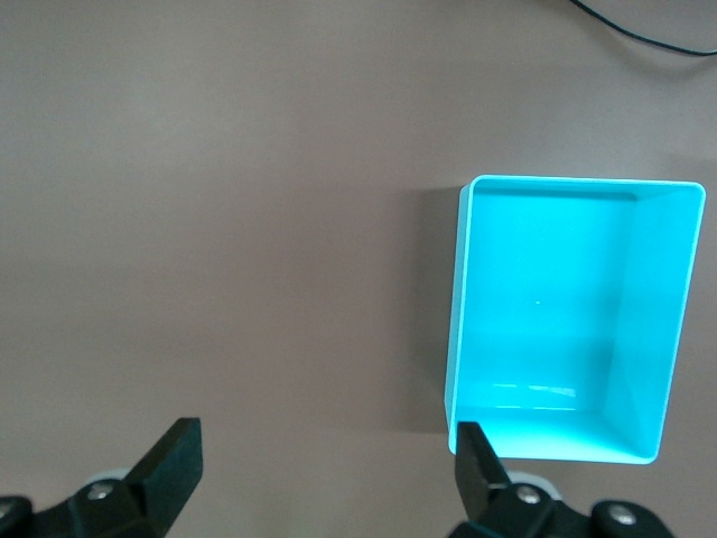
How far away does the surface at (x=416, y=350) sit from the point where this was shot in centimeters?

approximately 58.7 cm

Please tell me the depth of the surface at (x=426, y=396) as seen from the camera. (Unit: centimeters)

approximately 60.0 cm

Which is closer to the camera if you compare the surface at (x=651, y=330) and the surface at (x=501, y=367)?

the surface at (x=651, y=330)

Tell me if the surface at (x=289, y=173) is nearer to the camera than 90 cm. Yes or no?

yes

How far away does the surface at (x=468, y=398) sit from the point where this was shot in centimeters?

approximately 60.0 cm

